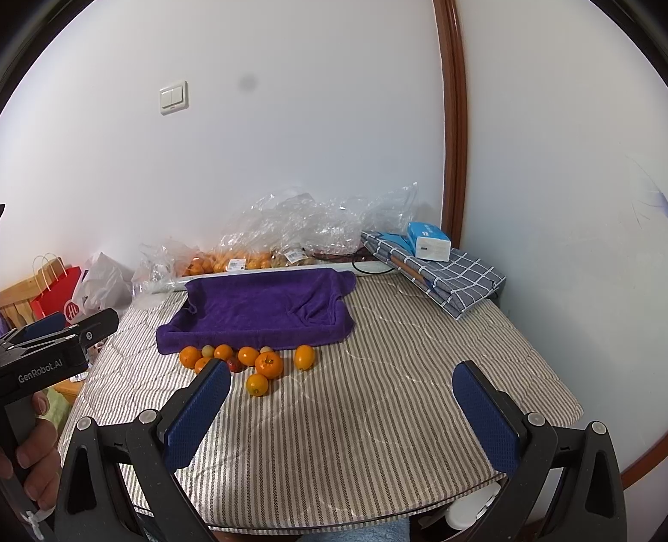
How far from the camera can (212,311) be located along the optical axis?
0.526 metres

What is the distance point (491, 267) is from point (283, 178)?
0.600 meters

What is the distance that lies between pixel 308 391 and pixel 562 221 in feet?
1.837

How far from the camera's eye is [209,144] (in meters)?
0.612

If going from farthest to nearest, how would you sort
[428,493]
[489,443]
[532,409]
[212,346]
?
[212,346], [532,409], [428,493], [489,443]

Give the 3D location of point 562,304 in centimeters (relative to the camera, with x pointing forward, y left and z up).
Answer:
(38.4, -46.3, -6.0)

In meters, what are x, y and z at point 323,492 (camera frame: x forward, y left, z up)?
(0.218, 0.014, -0.247)

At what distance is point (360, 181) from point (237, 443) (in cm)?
69.3

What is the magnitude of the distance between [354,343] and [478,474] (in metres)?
0.294

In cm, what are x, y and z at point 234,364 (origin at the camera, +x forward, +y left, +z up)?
(37.8, 15.9, -14.6)

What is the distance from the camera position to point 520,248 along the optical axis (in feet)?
1.681

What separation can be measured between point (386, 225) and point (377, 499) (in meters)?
0.657

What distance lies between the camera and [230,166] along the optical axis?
0.652m

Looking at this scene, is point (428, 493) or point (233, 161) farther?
point (233, 161)

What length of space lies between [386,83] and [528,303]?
27.20 inches

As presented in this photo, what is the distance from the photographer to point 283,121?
0.622 m

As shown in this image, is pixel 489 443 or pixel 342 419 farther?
pixel 342 419

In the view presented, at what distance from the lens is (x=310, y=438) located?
0.285m

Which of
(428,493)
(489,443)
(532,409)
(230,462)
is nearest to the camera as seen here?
(489,443)

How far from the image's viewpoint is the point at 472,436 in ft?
0.852

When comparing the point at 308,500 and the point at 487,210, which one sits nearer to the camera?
the point at 308,500

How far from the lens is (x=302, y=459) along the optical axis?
25.9 centimetres

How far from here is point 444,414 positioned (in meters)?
0.299
